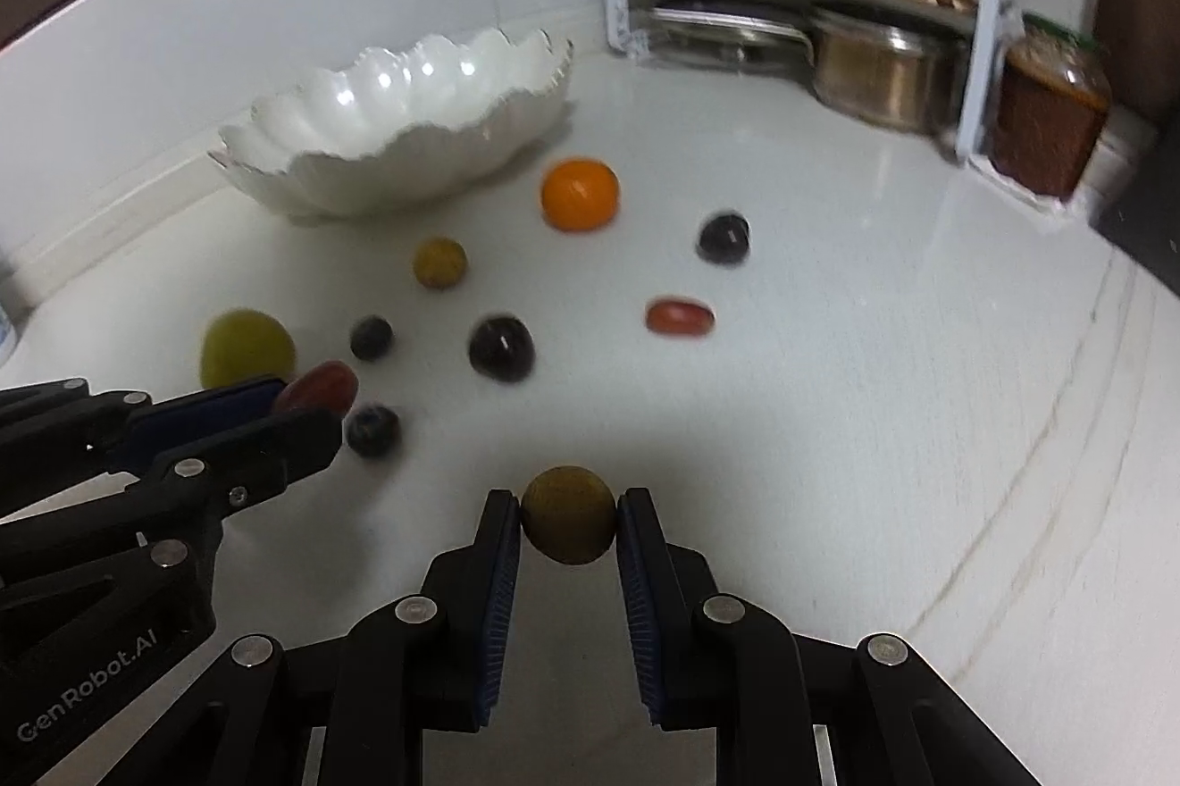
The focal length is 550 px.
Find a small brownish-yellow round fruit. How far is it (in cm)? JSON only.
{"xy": [566, 506], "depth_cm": 11.7}
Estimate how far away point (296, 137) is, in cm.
41.8
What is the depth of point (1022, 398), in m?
0.190
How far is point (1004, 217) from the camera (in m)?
0.295
